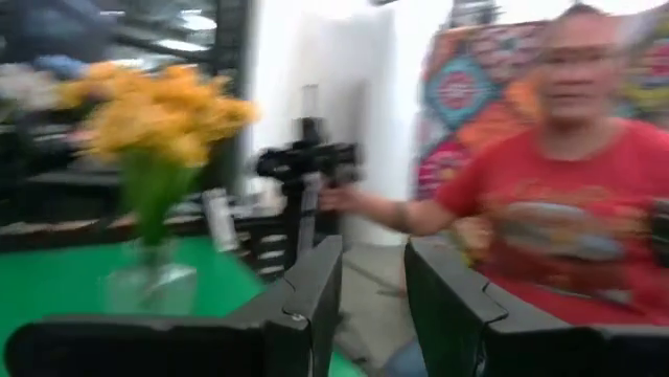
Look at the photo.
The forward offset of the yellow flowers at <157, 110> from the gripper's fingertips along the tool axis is 17.0 cm.
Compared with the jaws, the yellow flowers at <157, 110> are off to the left.
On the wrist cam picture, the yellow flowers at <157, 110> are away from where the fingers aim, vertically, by 2.6 cm up.
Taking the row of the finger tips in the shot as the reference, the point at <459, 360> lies below it.
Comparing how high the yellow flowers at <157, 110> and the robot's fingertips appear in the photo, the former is higher.
